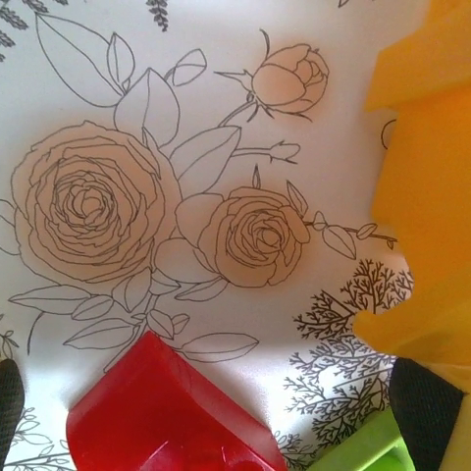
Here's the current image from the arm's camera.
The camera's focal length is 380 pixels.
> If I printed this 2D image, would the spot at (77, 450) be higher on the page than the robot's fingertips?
no
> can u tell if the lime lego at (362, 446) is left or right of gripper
right
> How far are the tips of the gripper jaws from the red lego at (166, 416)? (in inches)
0.5 in
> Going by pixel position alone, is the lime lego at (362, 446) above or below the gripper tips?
below
